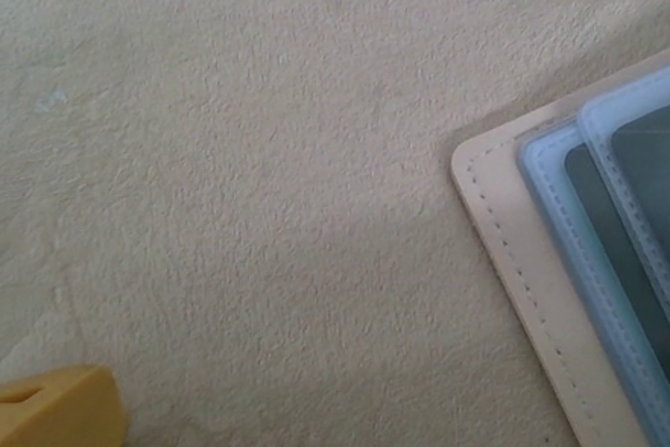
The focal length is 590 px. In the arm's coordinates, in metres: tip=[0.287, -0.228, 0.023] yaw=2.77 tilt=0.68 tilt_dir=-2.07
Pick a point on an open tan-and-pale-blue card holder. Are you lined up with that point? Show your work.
Open tan-and-pale-blue card holder: pixel (530, 263)
Where the gripper would land if lowered vertically: (402, 377)
Error right in the image ≈ 0.023 m
Error up in the image ≈ 0.019 m
Image right, in the arm's axes = (cos(yaw), sin(yaw)) = (cos(2.77), sin(2.77)) = (-0.932, 0.363)
Image up, in the arm's axes = (-sin(yaw), cos(yaw)) = (-0.363, -0.932)
Move = error right × image right + error up × image up = 0.023 × (-0.932, 0.363) + 0.019 × (-0.363, -0.932) = (-0.028, -0.009) m
Goal = tip + move = (0.287, -0.228) + (-0.028, -0.009) = (0.259, -0.237) m
Length of the move = √((-0.028)² + (-0.009)²) = 0.029 m
Lined up (within 0.02 m)? 0.029 ≥ 0.02, so no
